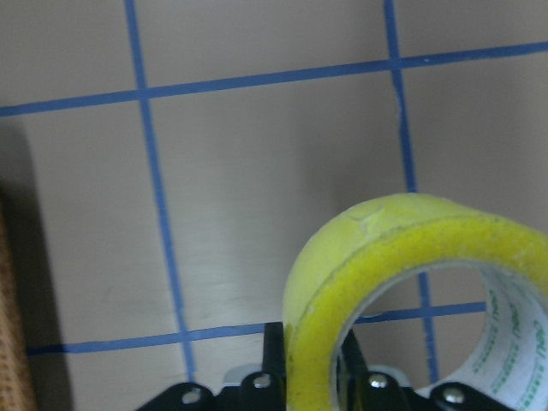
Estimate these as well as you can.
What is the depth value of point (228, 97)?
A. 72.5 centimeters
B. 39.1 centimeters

B. 39.1 centimeters

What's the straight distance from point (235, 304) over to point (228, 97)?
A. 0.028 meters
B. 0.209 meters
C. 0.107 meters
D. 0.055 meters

B. 0.209 meters

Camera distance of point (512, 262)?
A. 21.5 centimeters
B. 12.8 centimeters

B. 12.8 centimeters

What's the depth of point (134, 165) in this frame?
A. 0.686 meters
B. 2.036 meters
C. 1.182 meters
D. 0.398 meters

D. 0.398 meters

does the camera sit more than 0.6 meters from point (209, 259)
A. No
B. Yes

A. No

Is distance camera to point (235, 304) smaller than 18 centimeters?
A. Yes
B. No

B. No

